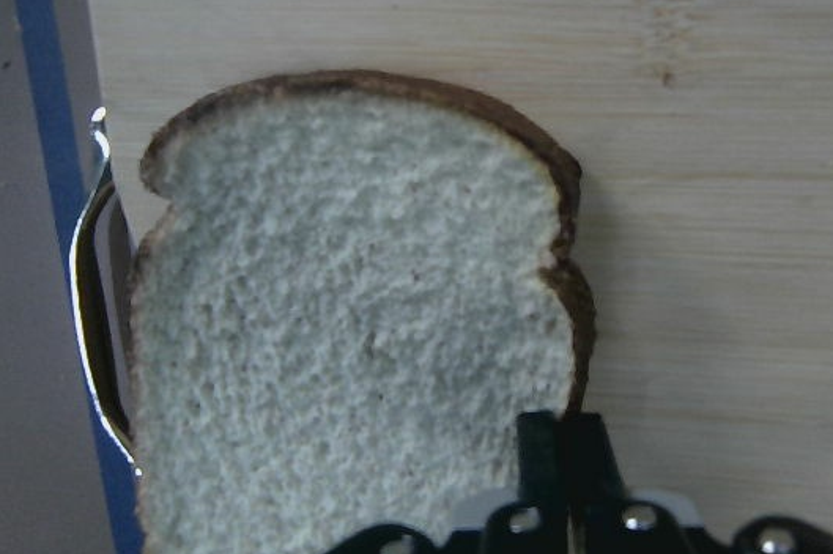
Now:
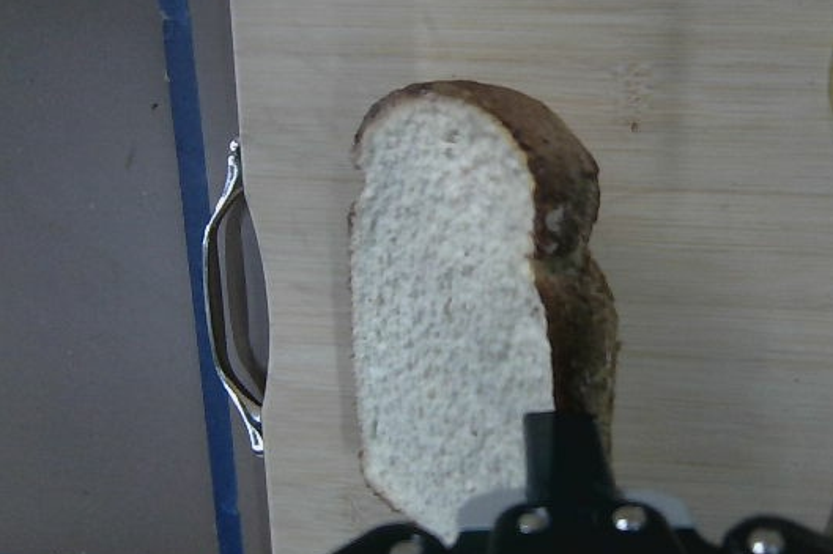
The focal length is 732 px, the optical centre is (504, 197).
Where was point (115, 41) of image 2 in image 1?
out of view
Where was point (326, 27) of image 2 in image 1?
out of view
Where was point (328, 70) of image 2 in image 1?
[214, 2]
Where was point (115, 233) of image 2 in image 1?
out of view
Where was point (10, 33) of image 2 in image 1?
out of view
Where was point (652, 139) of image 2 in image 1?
[695, 97]
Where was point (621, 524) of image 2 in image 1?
on the gripper
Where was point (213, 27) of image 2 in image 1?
out of view
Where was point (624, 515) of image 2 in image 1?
on the gripper
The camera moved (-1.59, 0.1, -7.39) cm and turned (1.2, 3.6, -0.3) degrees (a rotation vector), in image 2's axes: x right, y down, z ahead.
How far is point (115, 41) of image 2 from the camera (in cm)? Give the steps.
Same point in image 1: out of view, so can't triangulate
Estimated depth ≈ 24.1 cm
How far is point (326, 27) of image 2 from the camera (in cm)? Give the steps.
Same point in image 1: out of view, so can't triangulate
Estimated depth ≈ 22.0 cm
